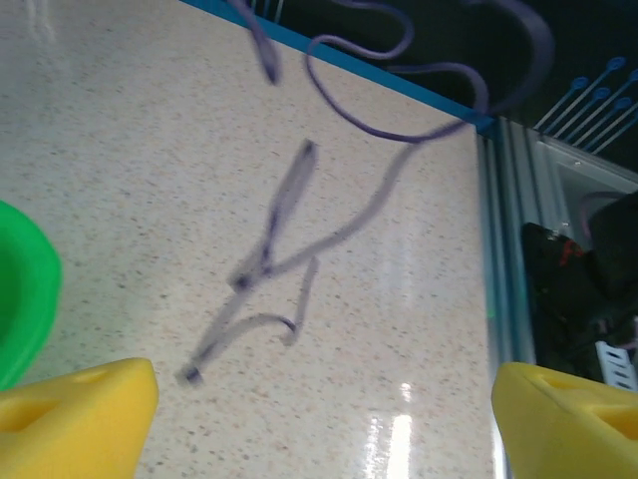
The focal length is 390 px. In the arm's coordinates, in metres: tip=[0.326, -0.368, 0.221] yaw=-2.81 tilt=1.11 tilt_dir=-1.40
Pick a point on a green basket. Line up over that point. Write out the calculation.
Green basket: pixel (30, 261)
Where the gripper would land: (232, 463)
Error right in the picture ≈ -0.121 m
Error up in the picture ≈ 0.073 m
Picture right, in the arm's axes = (cos(yaw), sin(yaw)) = (cos(-2.81), sin(-2.81)) = (-0.946, -0.326)
Picture up, in the arm's axes = (-sin(yaw), cos(yaw)) = (0.326, -0.946)
Move = error right * picture right + error up * picture up = -0.121 * (-0.946, -0.326) + 0.073 * (0.326, -0.946) = (0.138, -0.030) m
New position = tip + move = (0.326, -0.368) + (0.138, -0.030) = (0.464, -0.398) m
Length of the move = sqrt(0.138^2 + (-0.030)^2) = 0.141 m
Lined up to begin with (within 0.02 m)? 0.141 >= 0.02, so no
